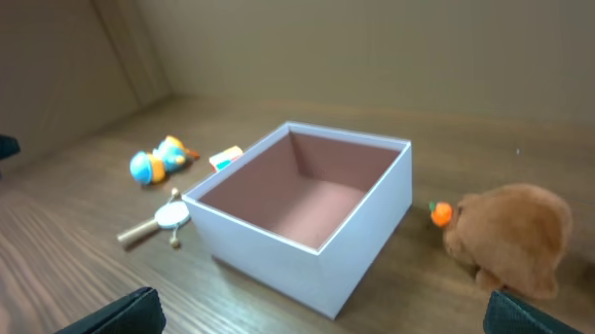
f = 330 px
1. Which side of the short wooden handle near column 128, row 236 do I put my fingers on to slide it closer to the gripper, right or left, in the camera view?
A. right
B. left
B
2. To swap the places of the short wooden handle near column 128, row 236 and the brown plush near column 508, row 229, which way in the image must the brown plush near column 508, row 229 move, right or left?
A. right
B. left
B
3. Suppose the brown plush near column 508, row 229 stays put and the gripper edges left from the camera's view. Does the gap between them shrink?
A. no
B. yes
A
4. Suppose a sound pulse were emitted from the camera. Which would it hit later, the brown plush near column 508, row 229 or the short wooden handle near column 128, row 236?
A. the brown plush
B. the short wooden handle
B
5. If the brown plush near column 508, row 229 and the short wooden handle near column 128, row 236 swapped places, would the brown plush near column 508, row 229 look bigger to the camera afterward?
A. no
B. yes
A
